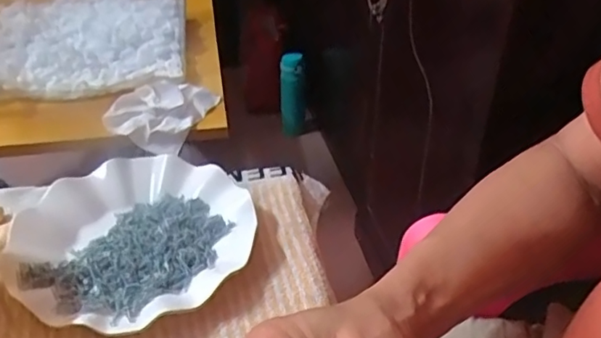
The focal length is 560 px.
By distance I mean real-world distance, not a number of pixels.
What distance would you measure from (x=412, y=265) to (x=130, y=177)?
27.2 centimetres

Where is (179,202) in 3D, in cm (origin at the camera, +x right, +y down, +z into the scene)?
(-10.3, 2.9, 47.6)

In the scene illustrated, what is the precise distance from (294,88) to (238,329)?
1.166 m

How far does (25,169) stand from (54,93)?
9.3cm

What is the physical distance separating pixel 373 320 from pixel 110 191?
0.291 metres

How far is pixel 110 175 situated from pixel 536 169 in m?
0.355

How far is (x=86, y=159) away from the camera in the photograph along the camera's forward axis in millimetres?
610

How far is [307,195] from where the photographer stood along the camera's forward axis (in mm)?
532

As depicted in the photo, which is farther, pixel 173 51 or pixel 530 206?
pixel 173 51

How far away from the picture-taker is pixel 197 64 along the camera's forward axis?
75.0cm

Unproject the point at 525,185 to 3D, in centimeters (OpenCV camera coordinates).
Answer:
(16.6, 1.2, 41.1)

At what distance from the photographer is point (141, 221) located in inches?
17.77

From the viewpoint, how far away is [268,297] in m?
0.407

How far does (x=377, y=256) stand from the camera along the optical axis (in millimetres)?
968

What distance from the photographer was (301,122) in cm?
157.3

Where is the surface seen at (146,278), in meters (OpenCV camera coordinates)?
(-0.109, 0.077, 0.396)

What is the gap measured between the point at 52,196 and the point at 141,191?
73 millimetres

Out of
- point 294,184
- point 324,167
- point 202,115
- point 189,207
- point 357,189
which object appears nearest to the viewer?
point 189,207

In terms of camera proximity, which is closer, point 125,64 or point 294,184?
point 294,184

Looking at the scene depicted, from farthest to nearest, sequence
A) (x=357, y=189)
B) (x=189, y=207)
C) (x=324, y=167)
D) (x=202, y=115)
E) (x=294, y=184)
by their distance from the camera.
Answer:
(x=324, y=167) → (x=357, y=189) → (x=202, y=115) → (x=294, y=184) → (x=189, y=207)

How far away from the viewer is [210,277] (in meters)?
0.399

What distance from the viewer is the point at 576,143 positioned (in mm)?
413

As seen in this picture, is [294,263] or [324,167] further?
[324,167]
